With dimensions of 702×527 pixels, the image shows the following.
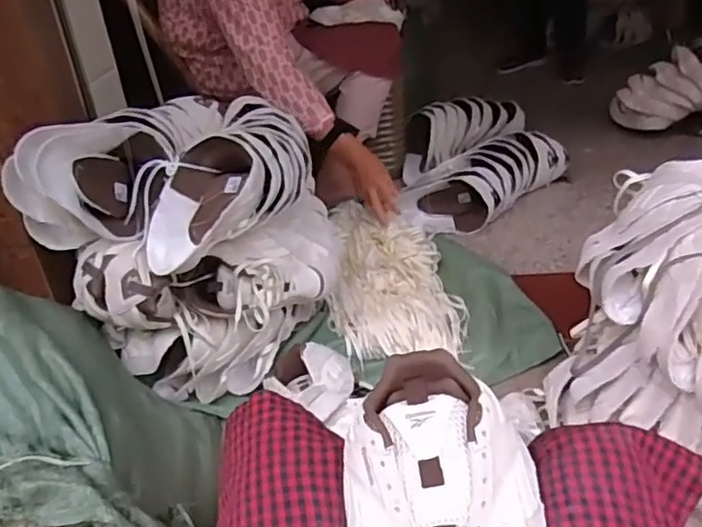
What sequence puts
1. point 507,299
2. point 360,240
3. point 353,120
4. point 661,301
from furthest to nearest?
point 353,120, point 360,240, point 507,299, point 661,301

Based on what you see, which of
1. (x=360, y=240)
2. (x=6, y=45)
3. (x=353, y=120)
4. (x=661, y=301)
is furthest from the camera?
(x=353, y=120)

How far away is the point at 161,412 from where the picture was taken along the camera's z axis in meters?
0.863

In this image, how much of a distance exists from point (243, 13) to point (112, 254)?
1.934 ft

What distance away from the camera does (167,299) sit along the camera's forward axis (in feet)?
3.107

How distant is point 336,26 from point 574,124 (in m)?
0.936

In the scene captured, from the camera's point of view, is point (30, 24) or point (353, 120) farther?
point (353, 120)

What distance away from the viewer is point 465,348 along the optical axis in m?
1.080

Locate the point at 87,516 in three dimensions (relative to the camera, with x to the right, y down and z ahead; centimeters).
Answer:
(-25.3, 24.3, 60.0)

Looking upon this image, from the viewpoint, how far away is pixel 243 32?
1233 mm

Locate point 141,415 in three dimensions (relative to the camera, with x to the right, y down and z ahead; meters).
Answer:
(-0.272, 0.197, 0.812)

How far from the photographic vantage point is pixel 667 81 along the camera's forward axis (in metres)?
1.647

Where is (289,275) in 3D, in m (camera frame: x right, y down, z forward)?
(-0.098, 0.019, 0.983)

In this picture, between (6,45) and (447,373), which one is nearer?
(447,373)

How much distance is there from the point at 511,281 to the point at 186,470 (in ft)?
2.228

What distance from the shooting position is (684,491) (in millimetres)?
477

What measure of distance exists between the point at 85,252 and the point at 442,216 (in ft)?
2.600

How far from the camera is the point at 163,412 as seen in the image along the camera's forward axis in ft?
2.855

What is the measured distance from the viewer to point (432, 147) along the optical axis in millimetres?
1611

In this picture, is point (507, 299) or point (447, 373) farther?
point (507, 299)

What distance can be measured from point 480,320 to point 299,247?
35.7 cm

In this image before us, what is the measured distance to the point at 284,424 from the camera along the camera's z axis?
1.602 ft

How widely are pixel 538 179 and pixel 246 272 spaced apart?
849mm
